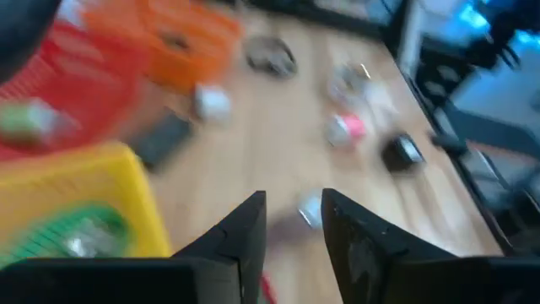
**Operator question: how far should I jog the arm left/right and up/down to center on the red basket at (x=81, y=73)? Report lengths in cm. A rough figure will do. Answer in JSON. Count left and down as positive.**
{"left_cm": 21, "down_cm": -4}

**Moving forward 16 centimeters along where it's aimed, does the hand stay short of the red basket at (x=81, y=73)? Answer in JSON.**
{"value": true}

